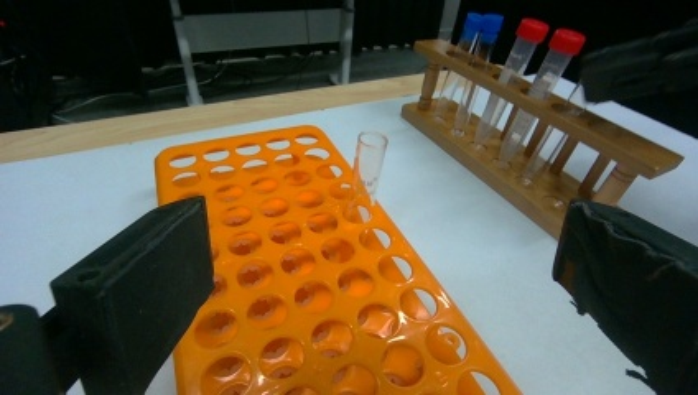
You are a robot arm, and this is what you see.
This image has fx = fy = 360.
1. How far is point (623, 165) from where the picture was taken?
Point (623, 165) sits 229mm from the camera.
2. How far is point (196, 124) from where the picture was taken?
Point (196, 124) sits 410mm from the camera.
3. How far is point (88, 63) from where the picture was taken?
Point (88, 63) sits 1491mm from the camera.
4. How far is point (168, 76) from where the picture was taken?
Point (168, 76) sits 1885mm from the camera.
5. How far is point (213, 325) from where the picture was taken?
Point (213, 325) sits 158mm from the camera.
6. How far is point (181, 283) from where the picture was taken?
Point (181, 283) sits 75mm from the camera.
